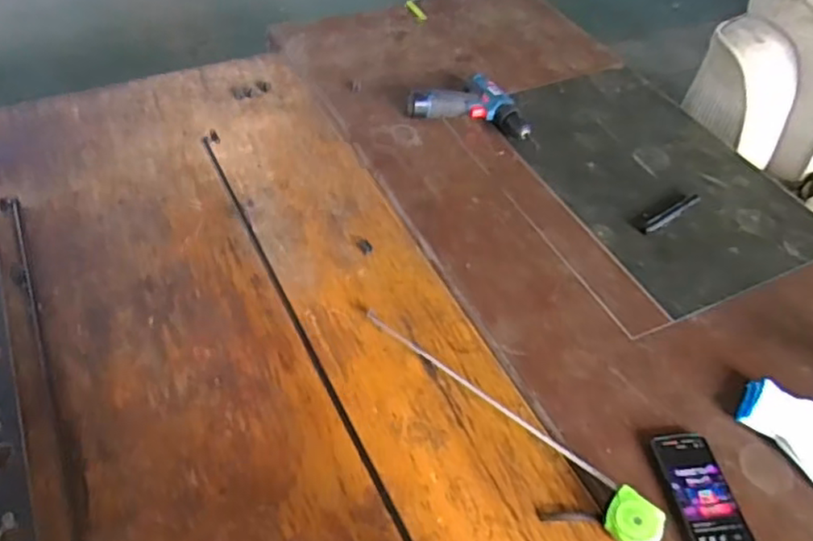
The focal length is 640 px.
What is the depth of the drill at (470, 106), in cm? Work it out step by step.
Endpoints: (408, 98), (530, 126)
Real size ≈ 23.9 cm
Size in the image = sqrt((530 - 408)^2 + (126 - 98)^2) = 125 px
Depth = focal length * real size / size in the image = 640 * 23.9 / 125 = 122.4 cm
